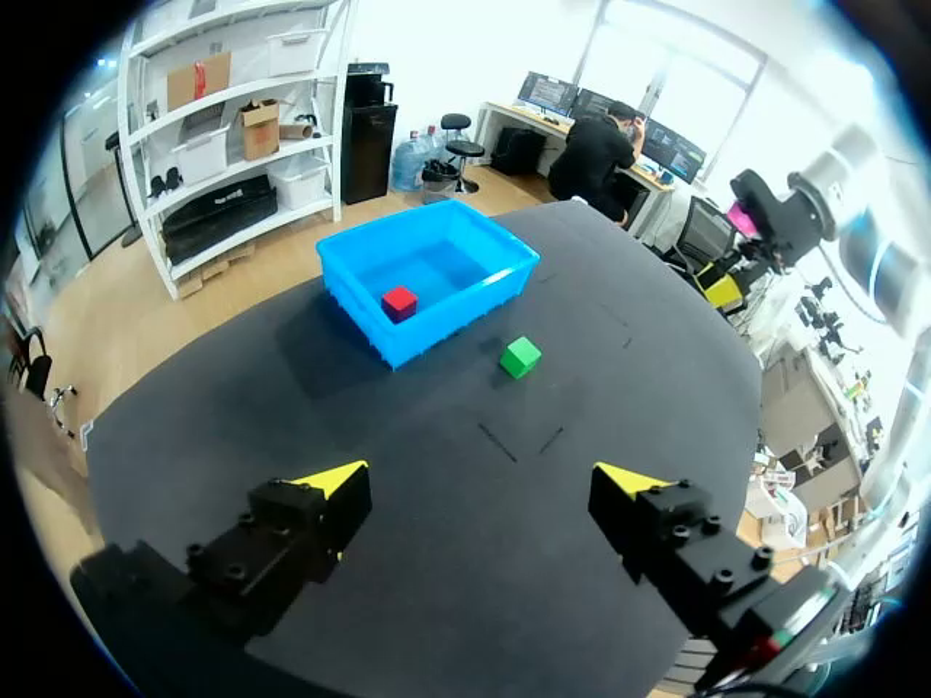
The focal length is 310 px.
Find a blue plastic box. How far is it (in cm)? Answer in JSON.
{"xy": [463, 265], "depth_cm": 43.2}
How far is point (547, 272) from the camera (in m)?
0.48
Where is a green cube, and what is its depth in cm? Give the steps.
Position in the image: (521, 355)
Opposite edges: (507, 369), (532, 344)
Size in the image = sqrt((532 - 507)^2 + (369 - 344)^2) = 35 px
Physical size ≈ 4.0 cm
Distance from the camera = focal length * physical size / size in the image = 310 * 4.0 / 35 = 35.4 cm
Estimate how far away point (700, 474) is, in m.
0.32
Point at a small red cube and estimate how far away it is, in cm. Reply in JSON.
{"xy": [399, 304], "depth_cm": 32.0}
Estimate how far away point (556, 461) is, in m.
0.29
